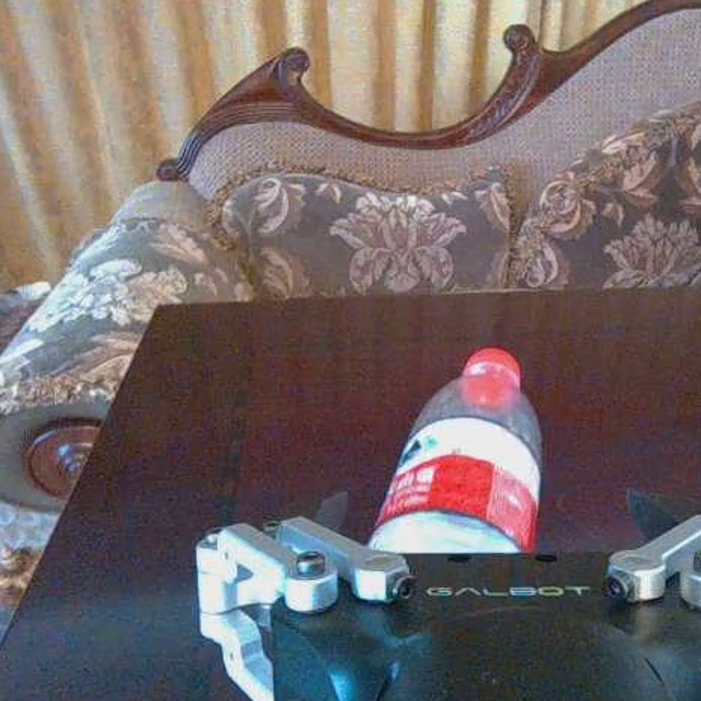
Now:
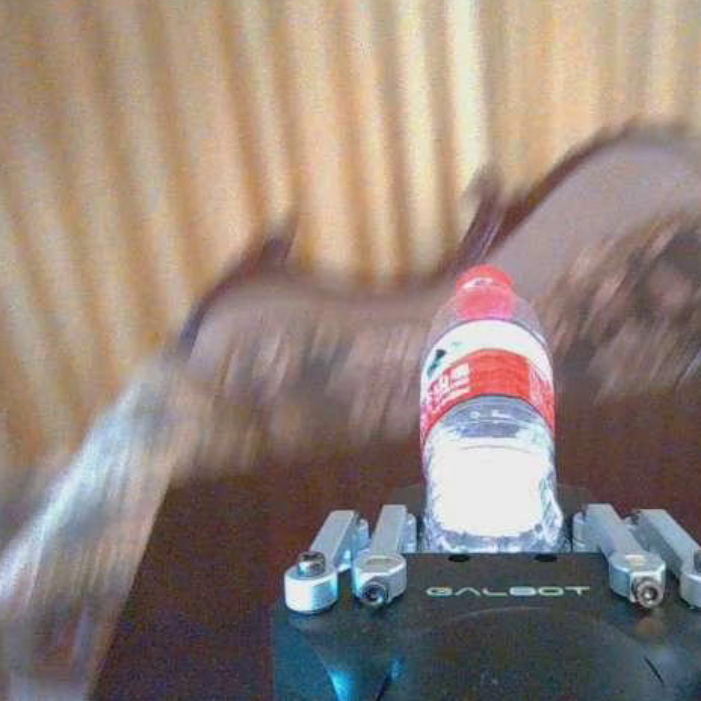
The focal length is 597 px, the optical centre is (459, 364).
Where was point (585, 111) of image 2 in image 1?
out of view
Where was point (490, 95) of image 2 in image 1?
out of view
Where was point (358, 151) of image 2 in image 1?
out of view
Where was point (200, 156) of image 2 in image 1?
out of view
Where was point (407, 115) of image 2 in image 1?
out of view
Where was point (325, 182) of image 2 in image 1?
[347, 3]
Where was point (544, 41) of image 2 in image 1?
out of view
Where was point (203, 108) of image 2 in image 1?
out of view
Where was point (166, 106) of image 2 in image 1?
out of view
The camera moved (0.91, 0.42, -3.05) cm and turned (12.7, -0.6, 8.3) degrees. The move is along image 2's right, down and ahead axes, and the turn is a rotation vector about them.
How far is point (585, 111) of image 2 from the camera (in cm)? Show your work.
Same point in image 1: out of view, so can't triangulate
Depth by eye ≈ 194.8 cm
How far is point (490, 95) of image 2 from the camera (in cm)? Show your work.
Same point in image 1: out of view, so can't triangulate
Depth by eye ≈ 185.8 cm
